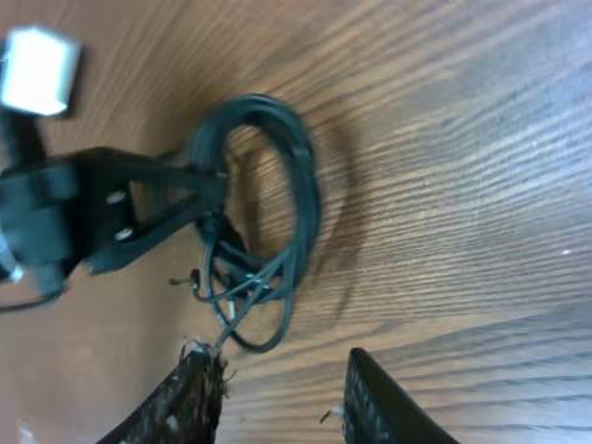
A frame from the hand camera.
> Estimate depth: the surface at (558, 294). I need it in cm.
16.5 centimetres
> From where the camera stands, is the surface at (38, 365) or the surface at (252, 247) closer?
the surface at (252, 247)
> Compute the depth of the surface at (461, 122) in camera coordinates. I need it in cm.
17.9 centimetres
